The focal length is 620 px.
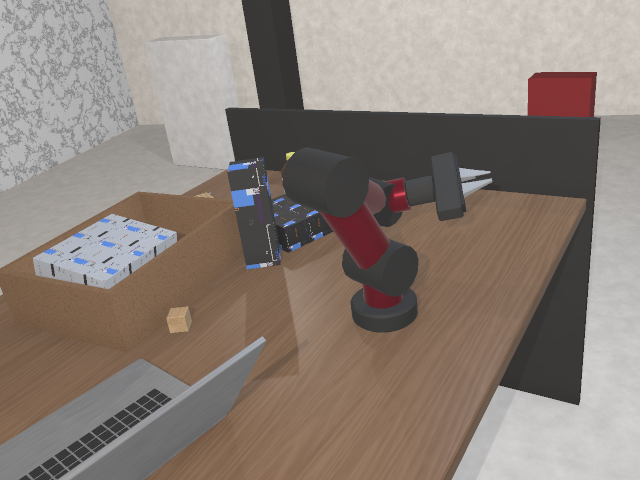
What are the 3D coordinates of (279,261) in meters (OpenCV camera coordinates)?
(-0.085, 0.045, 1.306)

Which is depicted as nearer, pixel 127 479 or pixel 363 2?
pixel 127 479

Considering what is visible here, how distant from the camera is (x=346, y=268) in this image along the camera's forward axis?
1.050m

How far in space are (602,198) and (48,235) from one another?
9.205 ft

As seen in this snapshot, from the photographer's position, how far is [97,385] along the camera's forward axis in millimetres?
992

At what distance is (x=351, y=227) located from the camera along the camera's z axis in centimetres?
93.9

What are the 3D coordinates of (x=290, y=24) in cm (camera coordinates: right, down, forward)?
(-20.6, -150.1, 431.7)

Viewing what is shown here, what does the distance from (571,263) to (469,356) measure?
710mm

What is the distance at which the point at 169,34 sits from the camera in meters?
4.840

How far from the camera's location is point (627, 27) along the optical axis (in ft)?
12.145

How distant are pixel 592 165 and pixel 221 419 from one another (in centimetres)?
101.3

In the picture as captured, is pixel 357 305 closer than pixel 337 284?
Yes

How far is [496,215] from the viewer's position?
139.4 cm

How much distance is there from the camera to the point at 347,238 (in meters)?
0.957

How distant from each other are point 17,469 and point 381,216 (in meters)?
0.743

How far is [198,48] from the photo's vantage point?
3.624 meters

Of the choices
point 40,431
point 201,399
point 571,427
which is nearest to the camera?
point 201,399
